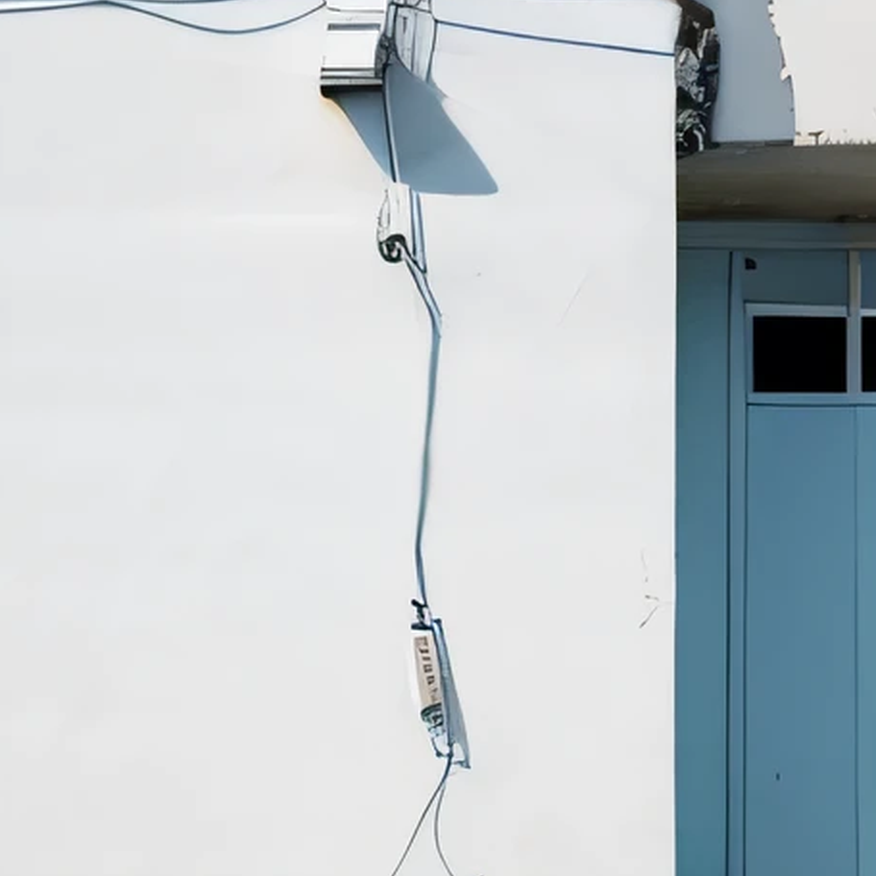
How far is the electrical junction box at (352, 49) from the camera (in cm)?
446.9
